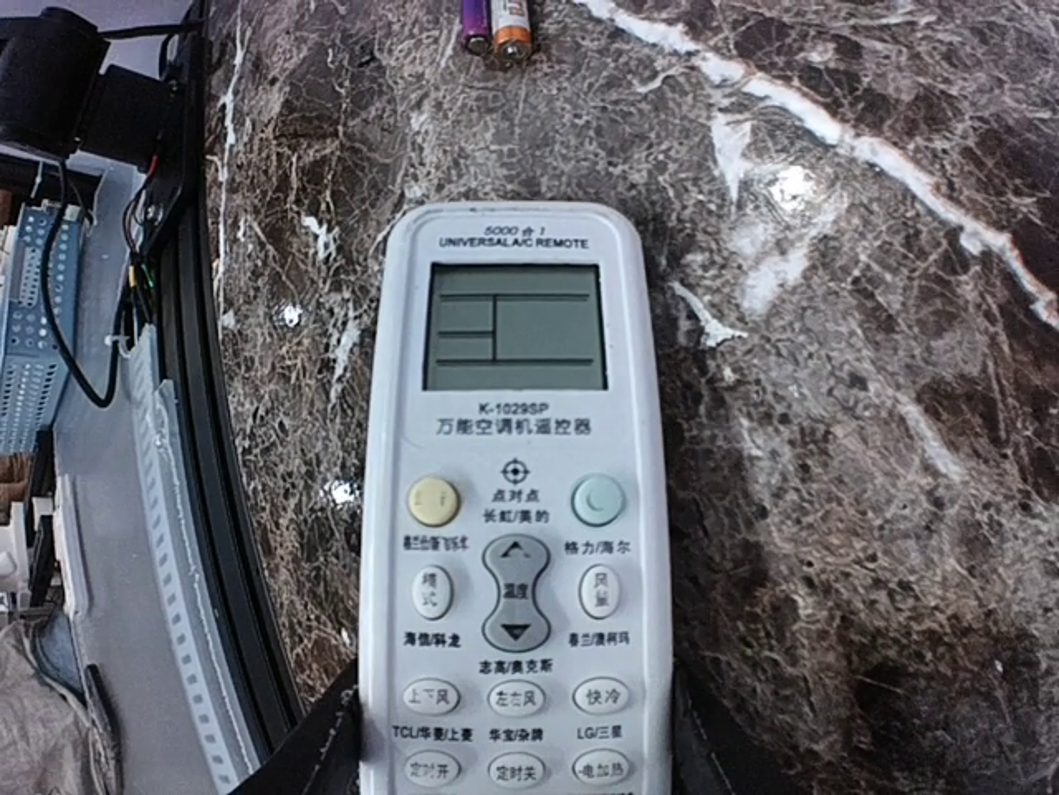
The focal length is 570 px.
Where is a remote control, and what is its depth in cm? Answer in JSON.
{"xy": [517, 625], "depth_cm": 7.9}
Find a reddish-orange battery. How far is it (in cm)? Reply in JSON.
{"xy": [513, 33], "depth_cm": 12.9}
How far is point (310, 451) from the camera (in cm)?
17.7
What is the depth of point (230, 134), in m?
0.25
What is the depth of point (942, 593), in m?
0.07
